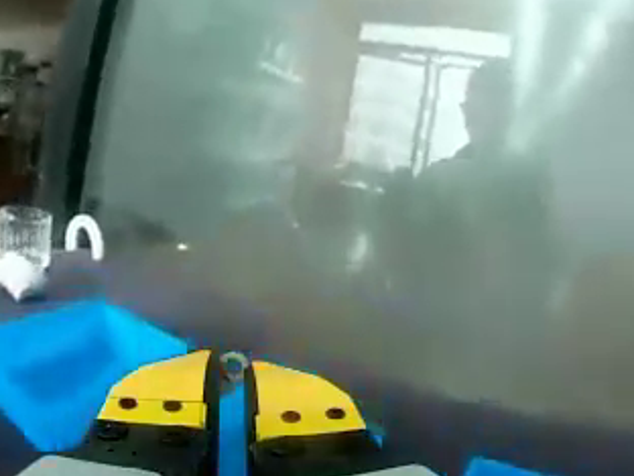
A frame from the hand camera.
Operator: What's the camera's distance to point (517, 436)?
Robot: 16 in
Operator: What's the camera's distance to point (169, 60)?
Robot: 24 in
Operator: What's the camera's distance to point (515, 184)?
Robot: 17 in
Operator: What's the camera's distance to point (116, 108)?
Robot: 27 in
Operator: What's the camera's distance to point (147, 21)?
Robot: 25 in
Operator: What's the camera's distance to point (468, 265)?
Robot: 18 in
